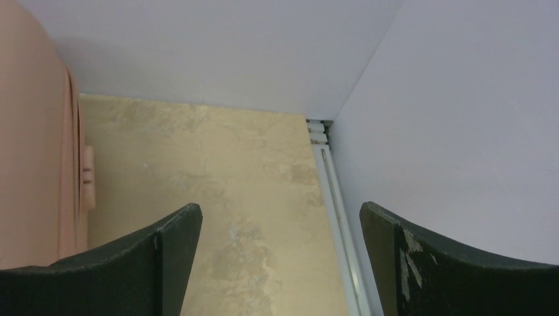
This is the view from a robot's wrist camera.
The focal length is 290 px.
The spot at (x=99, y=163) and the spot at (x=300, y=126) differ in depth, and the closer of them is the spot at (x=99, y=163).
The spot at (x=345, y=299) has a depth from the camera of three hundred ninety-eight millimetres.
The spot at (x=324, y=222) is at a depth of four hundred fifty-nine millimetres.
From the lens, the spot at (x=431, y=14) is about three hundred forty-six millimetres away.
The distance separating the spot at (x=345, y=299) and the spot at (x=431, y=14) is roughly three hundred eighty-eight millimetres.
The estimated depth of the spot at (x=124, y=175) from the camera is four hundred nineteen millimetres.
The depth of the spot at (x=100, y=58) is four hundred forty-one millimetres.
